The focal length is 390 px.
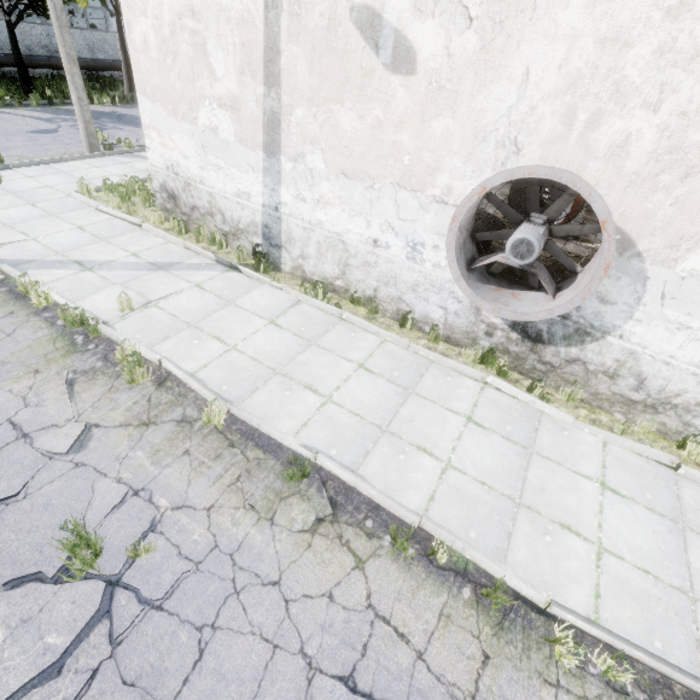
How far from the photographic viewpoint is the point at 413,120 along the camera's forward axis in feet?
19.4

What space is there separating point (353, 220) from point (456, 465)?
4767 millimetres

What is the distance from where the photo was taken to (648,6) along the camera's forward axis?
4097 millimetres

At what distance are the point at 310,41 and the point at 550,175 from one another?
4.44 meters

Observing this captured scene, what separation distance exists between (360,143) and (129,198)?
7861 mm

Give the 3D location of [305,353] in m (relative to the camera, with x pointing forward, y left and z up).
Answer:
(6.86, 0.78, -0.04)

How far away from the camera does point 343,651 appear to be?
12.0ft

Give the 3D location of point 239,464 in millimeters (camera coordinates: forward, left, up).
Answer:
(5030, 1414, -1457)

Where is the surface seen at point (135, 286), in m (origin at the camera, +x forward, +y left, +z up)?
(7.72, 4.25, 1.27)

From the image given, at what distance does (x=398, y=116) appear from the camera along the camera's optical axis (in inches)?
236

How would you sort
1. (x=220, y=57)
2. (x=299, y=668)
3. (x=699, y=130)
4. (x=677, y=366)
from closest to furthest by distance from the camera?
(x=299, y=668)
(x=699, y=130)
(x=677, y=366)
(x=220, y=57)

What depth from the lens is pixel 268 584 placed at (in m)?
4.01

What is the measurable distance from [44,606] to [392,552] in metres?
3.34

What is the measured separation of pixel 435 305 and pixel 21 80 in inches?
977

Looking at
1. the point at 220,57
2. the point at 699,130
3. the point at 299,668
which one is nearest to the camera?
the point at 299,668

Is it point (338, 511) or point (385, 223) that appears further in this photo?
point (385, 223)

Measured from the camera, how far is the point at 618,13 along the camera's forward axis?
4.24m

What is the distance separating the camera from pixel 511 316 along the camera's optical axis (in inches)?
235

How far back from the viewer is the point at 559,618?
3965 mm

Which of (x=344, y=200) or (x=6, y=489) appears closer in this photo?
(x=6, y=489)

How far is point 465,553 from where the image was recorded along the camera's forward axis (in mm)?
4440

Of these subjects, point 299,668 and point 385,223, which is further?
point 385,223

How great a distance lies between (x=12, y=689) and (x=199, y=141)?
8.92 meters
